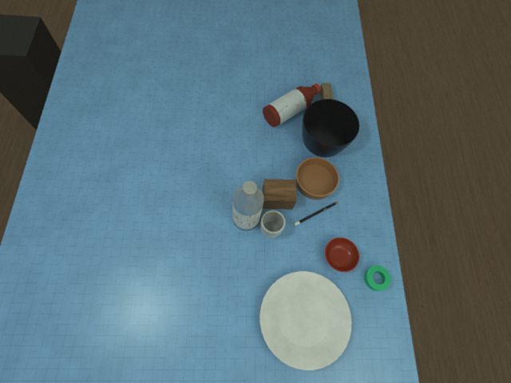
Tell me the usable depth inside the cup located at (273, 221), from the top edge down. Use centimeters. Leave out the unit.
6.1
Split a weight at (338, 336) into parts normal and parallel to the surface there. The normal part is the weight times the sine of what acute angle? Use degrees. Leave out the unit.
64
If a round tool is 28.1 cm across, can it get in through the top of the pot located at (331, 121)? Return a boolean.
False
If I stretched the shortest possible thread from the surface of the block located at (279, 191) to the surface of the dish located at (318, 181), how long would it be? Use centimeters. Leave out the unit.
1.2
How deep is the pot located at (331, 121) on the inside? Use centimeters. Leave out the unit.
7.9
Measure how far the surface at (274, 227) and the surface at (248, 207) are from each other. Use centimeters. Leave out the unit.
16.3
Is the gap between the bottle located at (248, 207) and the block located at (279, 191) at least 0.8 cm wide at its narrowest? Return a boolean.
True
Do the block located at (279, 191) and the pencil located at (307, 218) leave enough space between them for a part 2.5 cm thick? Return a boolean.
True
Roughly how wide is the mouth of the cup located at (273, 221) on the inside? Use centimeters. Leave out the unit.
5.1
